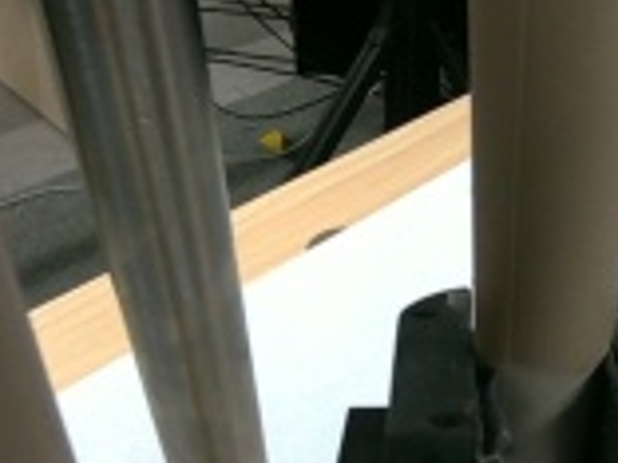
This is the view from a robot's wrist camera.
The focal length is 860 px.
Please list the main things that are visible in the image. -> Upright cylinders, wooden surface, white sheet, black objects, cables, small yellow item, grey floor.
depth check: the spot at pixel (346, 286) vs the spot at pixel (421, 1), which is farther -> the spot at pixel (421, 1)
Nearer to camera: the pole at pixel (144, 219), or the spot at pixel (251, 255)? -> the pole at pixel (144, 219)
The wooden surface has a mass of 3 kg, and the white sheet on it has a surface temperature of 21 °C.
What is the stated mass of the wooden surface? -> The stated mass of the wooden surface is 3 kg.
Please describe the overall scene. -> The photograph looks across a wooden surface partly covered by a white sheet, with upright cylindrical objects and a black object in the foreground. Beyond the surface, a grey floor is visible with dark cables, black equipment and a small yellow item.
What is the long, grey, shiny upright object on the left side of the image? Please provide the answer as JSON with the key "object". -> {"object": "metal pole"}
